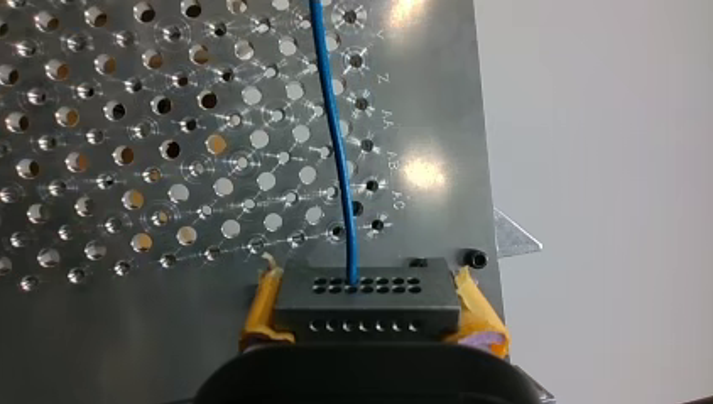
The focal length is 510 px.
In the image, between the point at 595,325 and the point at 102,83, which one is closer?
the point at 102,83

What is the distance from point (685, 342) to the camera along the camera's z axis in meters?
0.329

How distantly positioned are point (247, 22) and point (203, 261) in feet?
0.366

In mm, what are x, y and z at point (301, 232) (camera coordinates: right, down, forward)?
(-27, 15, 247)

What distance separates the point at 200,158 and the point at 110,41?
62 millimetres

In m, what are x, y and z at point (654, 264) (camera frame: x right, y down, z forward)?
(0.184, 0.039, 0.313)

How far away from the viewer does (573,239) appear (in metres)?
0.297

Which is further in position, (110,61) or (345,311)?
(110,61)

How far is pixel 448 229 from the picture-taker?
260 millimetres

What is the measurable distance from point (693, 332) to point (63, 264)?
14.56 inches

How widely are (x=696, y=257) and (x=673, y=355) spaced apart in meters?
0.066

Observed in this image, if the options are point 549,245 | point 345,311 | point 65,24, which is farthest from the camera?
point 549,245

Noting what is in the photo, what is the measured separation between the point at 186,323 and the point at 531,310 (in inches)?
7.56

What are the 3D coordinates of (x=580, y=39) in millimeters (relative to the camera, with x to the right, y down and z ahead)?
(124, -90, 286)

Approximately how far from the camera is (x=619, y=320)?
0.314 m

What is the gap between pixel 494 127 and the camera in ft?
0.921

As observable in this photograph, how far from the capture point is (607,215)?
11.84 inches

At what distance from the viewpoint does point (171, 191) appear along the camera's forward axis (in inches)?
9.24

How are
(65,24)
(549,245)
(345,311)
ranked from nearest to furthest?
1. (345,311)
2. (65,24)
3. (549,245)

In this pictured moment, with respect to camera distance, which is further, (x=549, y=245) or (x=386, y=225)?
(x=549, y=245)

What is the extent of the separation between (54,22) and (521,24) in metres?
0.226

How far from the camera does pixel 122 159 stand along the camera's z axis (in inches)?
9.07

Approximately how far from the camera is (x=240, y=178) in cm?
23.9
